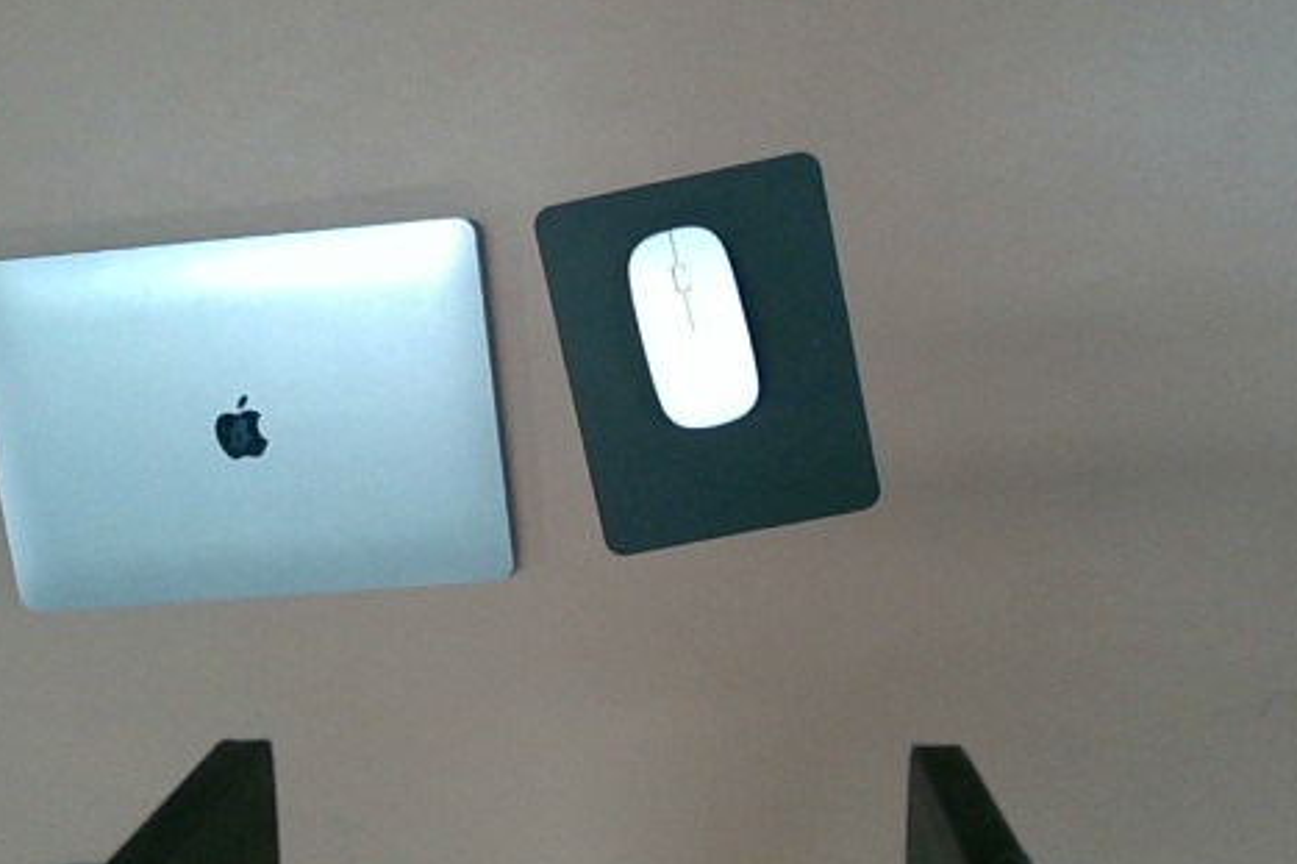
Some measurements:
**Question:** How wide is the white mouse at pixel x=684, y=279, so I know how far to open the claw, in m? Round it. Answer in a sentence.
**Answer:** A grasp on the white mouse at pixel x=684, y=279 requires a jaw opening of about 0.06m.

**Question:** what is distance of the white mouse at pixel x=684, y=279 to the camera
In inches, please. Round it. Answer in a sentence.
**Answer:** The estimated depth of the white mouse at pixel x=684, y=279 from the camera is 23in.

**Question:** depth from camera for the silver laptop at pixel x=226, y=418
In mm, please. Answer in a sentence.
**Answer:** The z-distance from the camera to the silver laptop at pixel x=226, y=418 is 626mm.

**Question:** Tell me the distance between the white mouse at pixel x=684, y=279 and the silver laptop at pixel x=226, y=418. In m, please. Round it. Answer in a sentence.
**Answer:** As the crow flies, the white mouse at pixel x=684, y=279 to the silver laptop at pixel x=226, y=418 is 0.28m.

